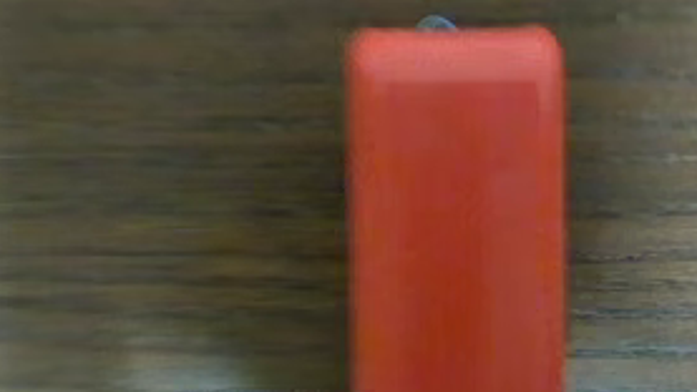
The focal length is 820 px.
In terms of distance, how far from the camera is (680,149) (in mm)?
113

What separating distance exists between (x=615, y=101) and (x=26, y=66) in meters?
0.082

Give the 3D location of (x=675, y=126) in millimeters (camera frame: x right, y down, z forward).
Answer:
(45, -10, 113)

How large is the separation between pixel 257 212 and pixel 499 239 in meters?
0.044

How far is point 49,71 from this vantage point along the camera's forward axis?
0.375 feet

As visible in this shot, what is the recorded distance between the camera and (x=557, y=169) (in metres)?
0.084

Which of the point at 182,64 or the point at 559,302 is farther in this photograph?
the point at 182,64

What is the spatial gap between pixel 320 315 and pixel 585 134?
1.77 inches

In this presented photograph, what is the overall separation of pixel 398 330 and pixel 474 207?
15 mm

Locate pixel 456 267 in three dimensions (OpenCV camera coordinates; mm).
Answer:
(11, 7, 82)

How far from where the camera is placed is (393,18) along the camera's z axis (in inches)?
4.40

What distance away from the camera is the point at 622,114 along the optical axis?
0.370 feet

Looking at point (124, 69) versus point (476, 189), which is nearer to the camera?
point (476, 189)

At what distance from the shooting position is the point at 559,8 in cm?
11.1

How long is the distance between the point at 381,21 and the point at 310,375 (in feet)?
0.169

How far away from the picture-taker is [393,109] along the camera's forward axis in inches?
3.24

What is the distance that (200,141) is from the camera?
11.5cm

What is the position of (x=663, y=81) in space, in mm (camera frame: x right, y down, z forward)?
(43, -16, 112)

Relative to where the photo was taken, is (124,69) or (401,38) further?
(124,69)

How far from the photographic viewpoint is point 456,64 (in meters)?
0.083
